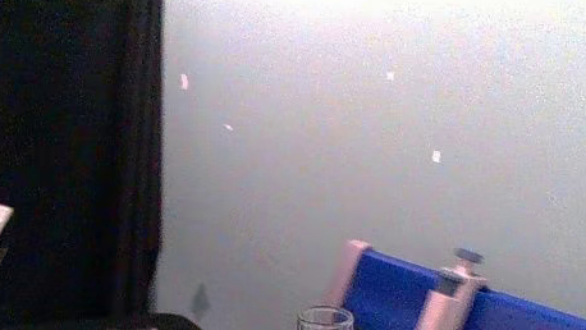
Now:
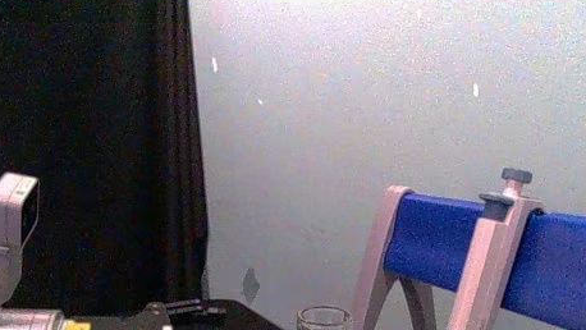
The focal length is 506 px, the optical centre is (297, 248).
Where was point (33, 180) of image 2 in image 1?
[7, 210]
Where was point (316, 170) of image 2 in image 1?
[278, 204]
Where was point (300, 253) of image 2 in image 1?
[254, 281]
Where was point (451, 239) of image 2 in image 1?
[404, 300]
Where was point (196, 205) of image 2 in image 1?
[151, 218]
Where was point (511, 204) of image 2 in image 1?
[461, 281]
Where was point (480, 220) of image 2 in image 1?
[433, 293]
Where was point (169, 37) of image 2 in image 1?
[139, 49]
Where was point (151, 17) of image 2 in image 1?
[123, 27]
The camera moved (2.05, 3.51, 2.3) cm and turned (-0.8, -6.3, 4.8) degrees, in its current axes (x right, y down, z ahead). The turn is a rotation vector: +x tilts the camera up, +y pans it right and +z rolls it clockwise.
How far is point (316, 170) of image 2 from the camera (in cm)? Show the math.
Same point in image 1: (278, 204)
Lens distortion: small
Corrected for the turn = (278, 204) rotated by (0.8, 6.3, -4.8) degrees = (330, 196)
Shift in y = 196 - 170 = 26 px
Pixels from centre = 196 - 248 = -52 px
Depth = (focal length * move down - pixels from centre * move ahead) / shift = (506 * 3.51 - (-52) * 2.3) / 26 = (1776.06 - (-119.6)) / 26 = 1895.66 / 26 = 72.9 cm
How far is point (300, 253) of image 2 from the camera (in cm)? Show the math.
Same point in image 1: (254, 281)
Lens distortion: small
Corrected for the turn = (254, 281) rotated by (0.8, 6.3, -4.8) degrees = (312, 275)
Shift in y = 275 - 253 = 22 px
Pixels from centre = 275 - 248 = 27 px
Depth = (focal length * move down - pixels from centre * move ahead) / shift = (506 * 3.51 - 27 * 2.3) / 22 = (1776.06 - 62.1) / 22 = 1713.96 / 22 = 77.9 cm
